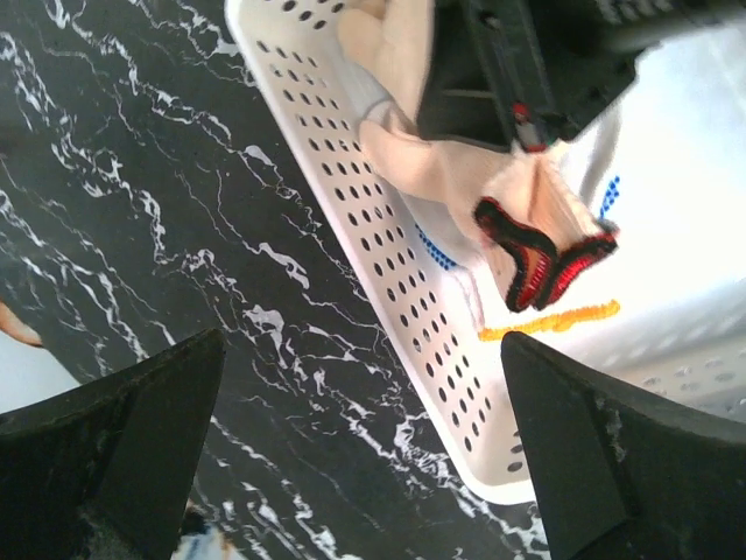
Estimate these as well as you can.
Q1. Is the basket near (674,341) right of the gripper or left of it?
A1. Right.

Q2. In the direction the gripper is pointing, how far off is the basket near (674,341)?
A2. About 57 millimeters.

